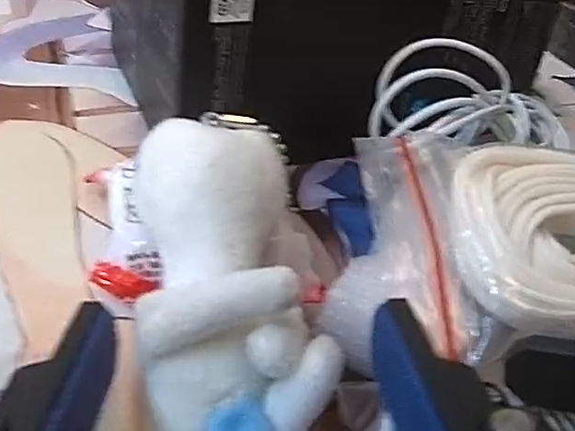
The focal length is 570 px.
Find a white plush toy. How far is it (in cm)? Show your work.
Position in the image: (236, 380)
Edges: (137, 333), (305, 326)
Size in the image = √((305 - 137)² + (333 - 326)²) = 168 px
Real size ≈ 3.4 cm
Distance = focal length · real size / size in the image = 570 · 3.4 / 168 = 11.5 cm
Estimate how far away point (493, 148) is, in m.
0.162
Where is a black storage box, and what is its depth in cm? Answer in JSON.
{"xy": [273, 16], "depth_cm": 17.4}
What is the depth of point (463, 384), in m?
0.083
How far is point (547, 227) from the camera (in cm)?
14.6
